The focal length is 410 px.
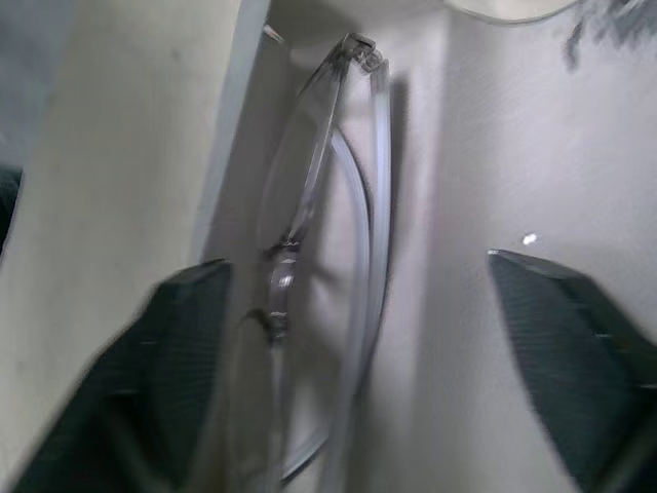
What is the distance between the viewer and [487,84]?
0.10m

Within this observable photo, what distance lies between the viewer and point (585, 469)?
69mm

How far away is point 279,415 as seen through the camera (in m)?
0.10

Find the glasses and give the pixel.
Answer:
(308, 195)

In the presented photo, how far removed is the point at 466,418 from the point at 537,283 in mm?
37

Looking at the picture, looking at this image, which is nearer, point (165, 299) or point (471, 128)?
point (165, 299)

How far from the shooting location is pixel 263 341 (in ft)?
0.34

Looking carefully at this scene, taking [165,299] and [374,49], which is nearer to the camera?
[165,299]

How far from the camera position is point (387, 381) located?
0.340 ft

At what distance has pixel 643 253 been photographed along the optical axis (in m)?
0.09

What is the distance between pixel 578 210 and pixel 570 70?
0.04m

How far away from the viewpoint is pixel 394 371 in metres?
0.10

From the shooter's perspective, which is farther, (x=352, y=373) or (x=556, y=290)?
(x=352, y=373)

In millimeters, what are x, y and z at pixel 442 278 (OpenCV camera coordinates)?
(31, 8, 103)

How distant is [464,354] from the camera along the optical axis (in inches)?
3.82

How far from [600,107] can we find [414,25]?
0.173ft

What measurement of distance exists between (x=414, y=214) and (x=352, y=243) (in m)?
0.02

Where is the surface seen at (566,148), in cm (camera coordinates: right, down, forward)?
(5.8, -2.4, 9.5)
